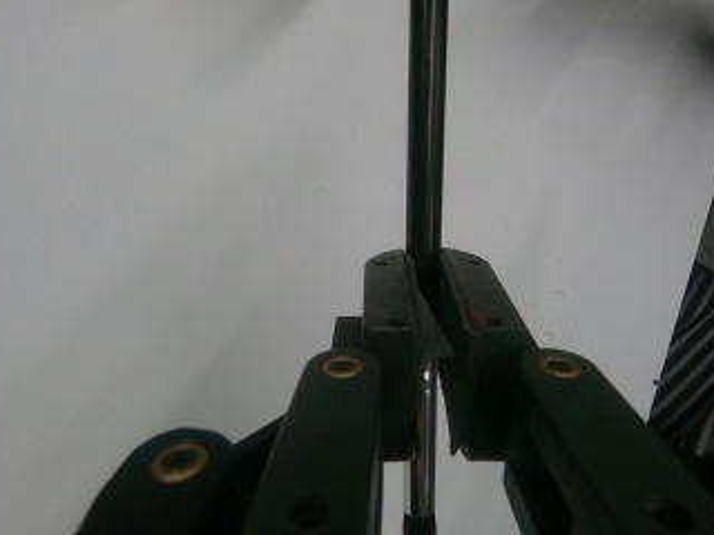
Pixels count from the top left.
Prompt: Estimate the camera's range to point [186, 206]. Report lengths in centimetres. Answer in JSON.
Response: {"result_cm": 22.1}

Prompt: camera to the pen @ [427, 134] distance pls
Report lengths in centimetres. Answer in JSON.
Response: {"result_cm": 8.3}

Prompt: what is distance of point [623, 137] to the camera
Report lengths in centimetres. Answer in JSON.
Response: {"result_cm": 27.3}

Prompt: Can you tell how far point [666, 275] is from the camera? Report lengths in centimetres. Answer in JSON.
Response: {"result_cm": 24.3}

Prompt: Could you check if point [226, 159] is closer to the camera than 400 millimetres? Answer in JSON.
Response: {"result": true}

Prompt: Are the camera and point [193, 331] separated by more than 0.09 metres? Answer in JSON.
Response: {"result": true}

